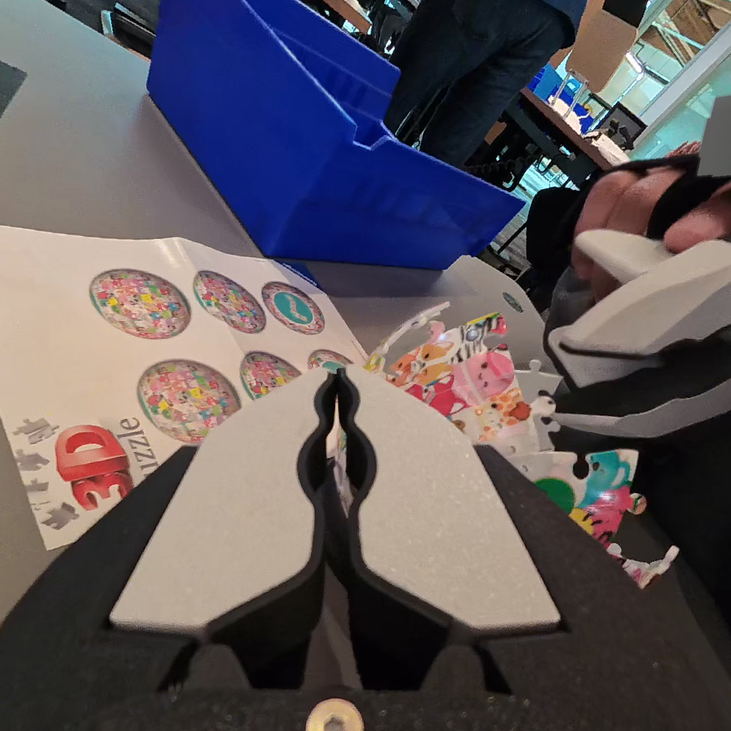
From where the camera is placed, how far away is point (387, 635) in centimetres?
6.8

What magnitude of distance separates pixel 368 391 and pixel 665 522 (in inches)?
17.88

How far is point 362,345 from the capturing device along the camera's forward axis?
323 mm

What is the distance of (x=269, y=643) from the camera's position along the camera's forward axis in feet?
0.22

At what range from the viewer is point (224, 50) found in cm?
30.7

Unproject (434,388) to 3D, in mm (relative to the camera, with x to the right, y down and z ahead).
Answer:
(20, 8, 143)

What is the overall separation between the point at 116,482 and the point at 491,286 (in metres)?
0.52

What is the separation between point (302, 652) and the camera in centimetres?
15.8

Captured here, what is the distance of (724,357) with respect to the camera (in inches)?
6.97

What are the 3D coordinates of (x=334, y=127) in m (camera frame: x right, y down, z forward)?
(-0.018, -0.125, 0.263)

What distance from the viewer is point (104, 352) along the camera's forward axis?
0.19m

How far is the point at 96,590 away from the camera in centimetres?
6.2

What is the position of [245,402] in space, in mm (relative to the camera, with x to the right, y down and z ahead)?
(-58, 19, 220)

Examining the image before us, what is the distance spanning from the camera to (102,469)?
15.9cm

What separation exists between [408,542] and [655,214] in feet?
0.63
